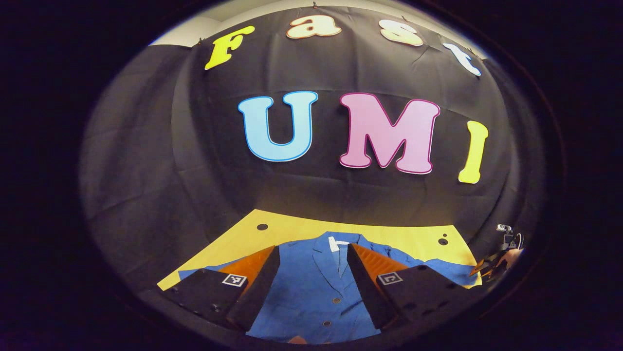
Give me the range from the camera to the spot at (249, 75). Measure in centimeters. Reply in plain English.
Roughly 45.6cm.
Work out whether the spot at (208, 140) or the spot at (322, 78) is the more distant one. Reply in plain English.
The farther one is the spot at (208, 140).
Estimate the distance from the camera to the spot at (204, 160). Measure in centimeters. Reply in plain English.
Maybe 68.7cm.
What depth does the camera see the spot at (233, 185) at (centimeters)? Reply in plain English.
72.9cm.
